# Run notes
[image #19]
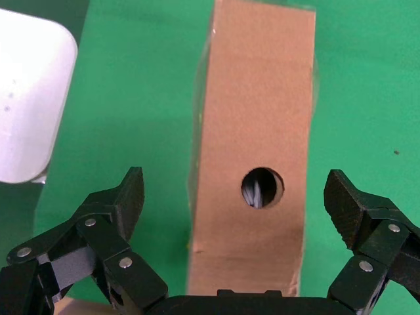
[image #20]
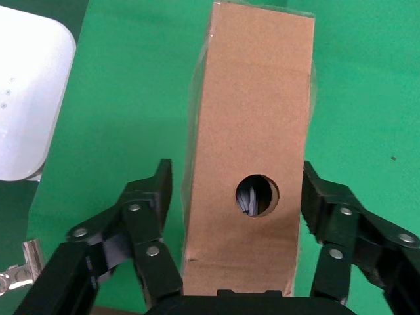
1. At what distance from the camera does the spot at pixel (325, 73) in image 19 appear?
37.4 cm
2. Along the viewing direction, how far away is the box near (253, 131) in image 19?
13.0 cm
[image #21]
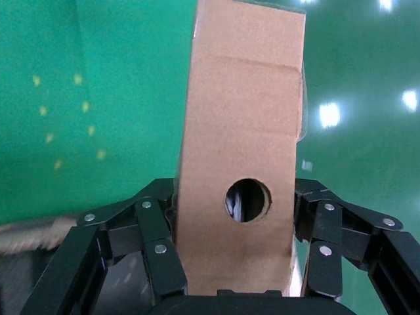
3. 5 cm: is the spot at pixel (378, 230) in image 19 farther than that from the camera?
yes
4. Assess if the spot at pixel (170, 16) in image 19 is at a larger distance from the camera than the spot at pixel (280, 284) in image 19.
yes
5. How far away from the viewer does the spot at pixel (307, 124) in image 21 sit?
64.2 cm
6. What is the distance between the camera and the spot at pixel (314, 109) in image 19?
37.0 cm
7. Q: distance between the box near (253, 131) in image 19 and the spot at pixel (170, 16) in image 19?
32.8 cm
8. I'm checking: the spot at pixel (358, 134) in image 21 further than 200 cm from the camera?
no
